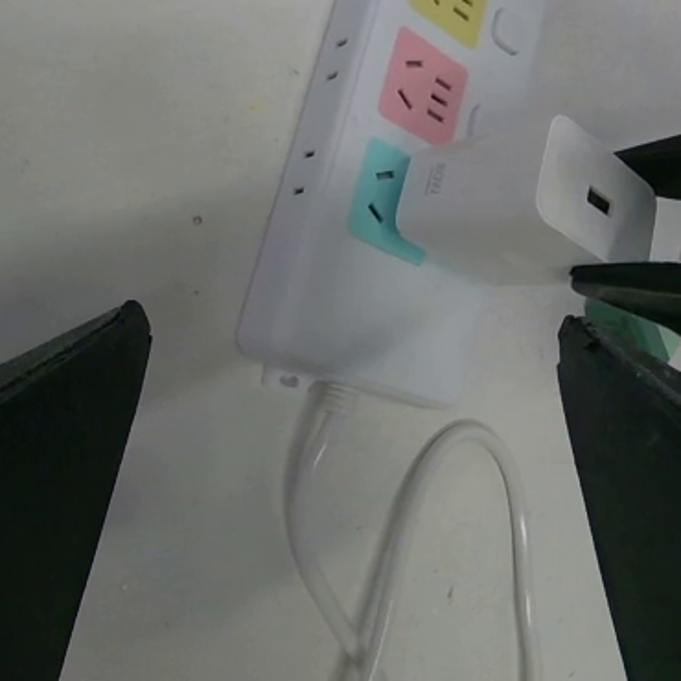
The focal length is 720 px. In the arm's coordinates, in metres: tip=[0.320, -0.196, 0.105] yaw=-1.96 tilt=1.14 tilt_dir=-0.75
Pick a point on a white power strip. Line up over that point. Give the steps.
White power strip: at (427, 50)
Where the gripper would land: (177, 330)
Error right in the picture: about 0.072 m
Error up in the picture: about 0.098 m
Picture right, in the arm's axes = (cos(yaw), sin(yaw)) = (cos(-1.96), sin(-1.96)) = (-0.379, -0.925)
Picture up, in the arm's axes = (-sin(yaw), cos(yaw)) = (0.925, -0.379)
Move = error right * picture right + error up * picture up = 0.072 * (-0.379, -0.925) + 0.098 * (0.925, -0.379) = (0.063, -0.104) m
Goal = tip + move = (0.320, -0.196) + (0.063, -0.104) = (0.383, -0.300) m
Length of the move = sqrt(0.063^2 + (-0.104)^2) = 0.122 m
Lined up already (within 0.02 m)? 0.122 >= 0.02, so no
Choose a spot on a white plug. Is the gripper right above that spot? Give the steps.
White plug: at (530, 201)
Where the gripper would land: (177, 330)
Error right in the picture: about 0.054 m
Error up in the picture: about 0.033 m
Picture right, in the arm's axes = (cos(yaw), sin(yaw)) = (cos(-1.96), sin(-1.96)) = (-0.379, -0.925)
Picture up, in the arm's axes = (-sin(yaw), cos(yaw)) = (0.925, -0.379)
Move = error right * picture right + error up * picture up = 0.054 * (-0.379, -0.925) + 0.033 * (0.925, -0.379) = (0.010, -0.062) m
Goal = tip + move = (0.320, -0.196) + (0.010, -0.062) = (0.330, -0.258) m
Length of the move = sqrt(0.010^2 + (-0.062)^2) = 0.063 m
Lined up (within 0.02 m)? 0.063 >= 0.02, so no
